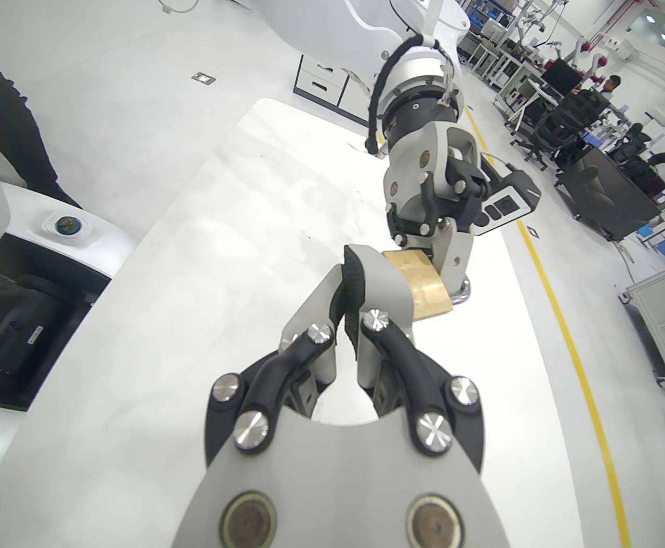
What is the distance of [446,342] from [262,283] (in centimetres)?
26.2

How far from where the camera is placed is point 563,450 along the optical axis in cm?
30.6

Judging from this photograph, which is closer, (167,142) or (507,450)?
(507,450)

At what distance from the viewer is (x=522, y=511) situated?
0.805 feet

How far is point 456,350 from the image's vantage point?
13.42 inches

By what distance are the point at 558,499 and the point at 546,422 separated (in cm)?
9.3

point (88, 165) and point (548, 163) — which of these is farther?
point (548, 163)

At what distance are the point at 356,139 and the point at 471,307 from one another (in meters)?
0.436

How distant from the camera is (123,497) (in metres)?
0.157

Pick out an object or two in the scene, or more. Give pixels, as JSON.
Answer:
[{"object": "padlock", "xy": [426, 293]}]

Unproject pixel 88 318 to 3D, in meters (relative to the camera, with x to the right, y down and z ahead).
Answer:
(-0.236, 0.054, 0.214)

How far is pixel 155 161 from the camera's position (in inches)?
51.71

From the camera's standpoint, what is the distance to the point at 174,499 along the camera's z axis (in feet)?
0.549

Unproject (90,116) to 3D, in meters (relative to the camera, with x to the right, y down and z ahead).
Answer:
(-1.490, -0.877, 1.321)

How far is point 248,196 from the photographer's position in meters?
0.365

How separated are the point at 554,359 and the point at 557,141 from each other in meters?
4.053

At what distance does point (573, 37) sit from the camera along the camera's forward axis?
4.407 m

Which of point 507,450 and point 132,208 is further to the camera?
point 132,208
